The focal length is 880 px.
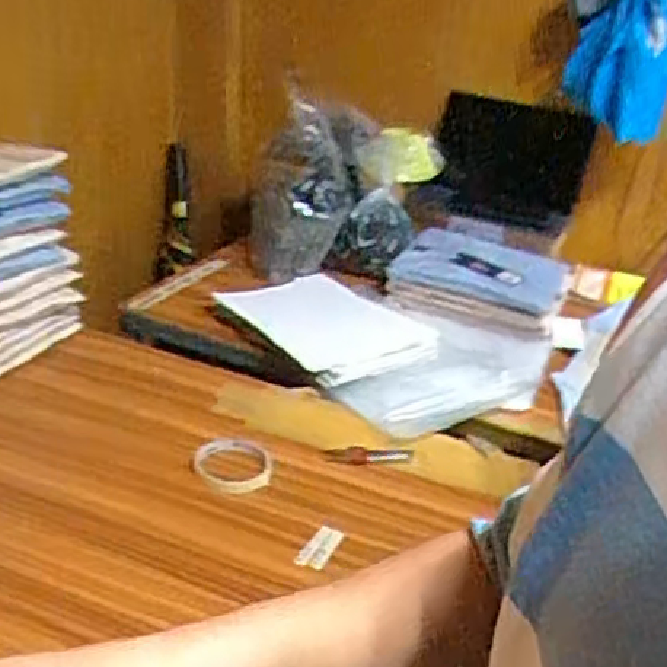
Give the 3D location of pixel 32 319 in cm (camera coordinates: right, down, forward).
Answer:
(-37.9, -1.7, 111.6)

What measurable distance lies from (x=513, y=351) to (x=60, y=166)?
25.90 inches

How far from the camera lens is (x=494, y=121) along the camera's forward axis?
1552 mm

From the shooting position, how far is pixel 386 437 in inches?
41.41

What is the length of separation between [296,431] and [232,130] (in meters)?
0.754

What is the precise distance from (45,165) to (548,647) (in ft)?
3.219

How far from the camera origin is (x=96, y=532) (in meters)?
0.846

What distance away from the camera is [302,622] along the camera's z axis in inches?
14.62

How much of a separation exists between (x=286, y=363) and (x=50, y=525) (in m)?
0.395

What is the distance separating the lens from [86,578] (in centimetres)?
79.2

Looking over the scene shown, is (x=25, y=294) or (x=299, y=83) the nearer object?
(x=25, y=294)

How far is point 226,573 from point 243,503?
10.7 cm

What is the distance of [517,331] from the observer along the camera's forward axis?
1.303 m

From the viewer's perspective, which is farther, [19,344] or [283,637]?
[19,344]

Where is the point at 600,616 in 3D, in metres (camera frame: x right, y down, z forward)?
(0.079, 0.084, 0.256)

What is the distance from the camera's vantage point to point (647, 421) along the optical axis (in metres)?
0.277

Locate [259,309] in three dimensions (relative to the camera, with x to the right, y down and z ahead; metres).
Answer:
(-0.111, -0.036, 1.327)

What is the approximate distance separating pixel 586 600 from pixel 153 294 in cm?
115.5

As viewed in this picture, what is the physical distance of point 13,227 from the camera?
1.065 m

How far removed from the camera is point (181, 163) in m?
1.642

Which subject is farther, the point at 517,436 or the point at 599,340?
the point at 599,340

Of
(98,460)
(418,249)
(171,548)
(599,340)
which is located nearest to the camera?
(171,548)

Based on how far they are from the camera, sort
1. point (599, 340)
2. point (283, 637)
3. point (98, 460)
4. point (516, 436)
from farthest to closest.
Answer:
point (599, 340), point (516, 436), point (98, 460), point (283, 637)
